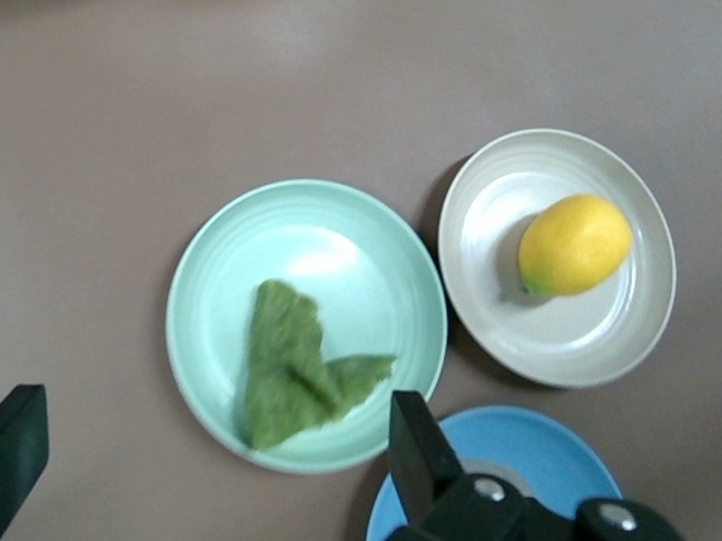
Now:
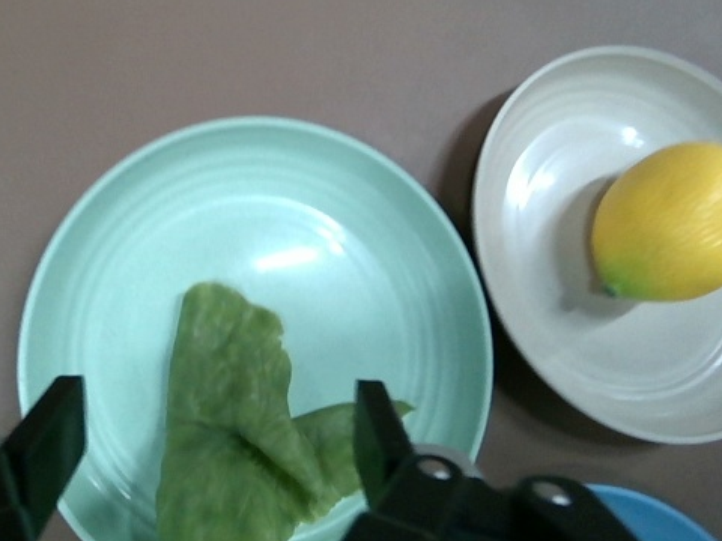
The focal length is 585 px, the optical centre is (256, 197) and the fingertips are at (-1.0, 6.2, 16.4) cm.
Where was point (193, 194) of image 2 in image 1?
[263, 225]
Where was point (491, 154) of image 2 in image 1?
[452, 200]
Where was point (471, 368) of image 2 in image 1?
[434, 337]
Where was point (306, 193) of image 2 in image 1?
[333, 224]
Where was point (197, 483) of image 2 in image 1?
[268, 394]
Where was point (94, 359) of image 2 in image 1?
[205, 323]
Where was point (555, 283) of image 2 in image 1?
[496, 284]
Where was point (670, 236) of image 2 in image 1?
[558, 256]
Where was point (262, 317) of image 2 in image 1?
[305, 301]
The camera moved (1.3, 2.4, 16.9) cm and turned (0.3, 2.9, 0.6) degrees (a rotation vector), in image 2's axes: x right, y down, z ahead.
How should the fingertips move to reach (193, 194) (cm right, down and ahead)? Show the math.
Match in image 1: (263, 225)
Lens distortion: small
Without the rotation = (263, 225) rotated by (-0.3, -2.9, -0.6) degrees = (234, 228)
Disparity in x = 234 - 193 = 41 px
Pixels from centre = 234 - 256 = -22 px
Depth = (focal length * move right - pixels from centre * move ahead) / disparity = (585 * 1.3 - (-22) * 16.9) / 41 = (760.5 - (-371.8)) / 41 = 1132.3 / 41 = 27.6 cm
Right of the camera = (x - centre x) * depth / focal length = (193 - 256) * 27.6 / 585 = -3.0 cm
Down from the camera = (y - centre y) * depth / focal length = (194 - 197) * 27.6 / 585 = -0.1 cm
From the fingertips = (right, down, depth) - fingertips = (-3.0, -0.1, 27.6) - (-1.0, 6.2, 16.4) = (-2.0, -6.3, 11.2) cm
Between the fingers? no
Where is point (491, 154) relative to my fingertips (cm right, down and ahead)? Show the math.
Match in image 1: (452, 200)
Lens distortion: small
Without the rotation = (452, 200) rotated by (-0.3, -2.9, -0.6) degrees = (420, 201)
Disparity in x = 420 - 491 = -71 px
Pixels from centre = 420 - 256 = 164 px
Depth = (focal length * move right - pixels from centre * move ahead) / disparity = (585 * 1.3 - 164 * 16.9) / (-71) = (760.5 - 2771.6) / (-71) = -2011.1 / (-71) = 28.3 cm
Right of the camera = (x - centre x) * depth / focal length = (491 - 256) * 28.3 / 585 = 11.4 cm
Down from the camera = (y - centre y) * depth / focal length = (154 - 197) * 28.3 / 585 = -2.1 cm
From the fingertips = (right, down, depth) - fingertips = (11.4, -2.1, 28.3) - (-1.0, 6.2, 16.4) = (12.4, -8.3, 11.9) cm
Between the fingers? no
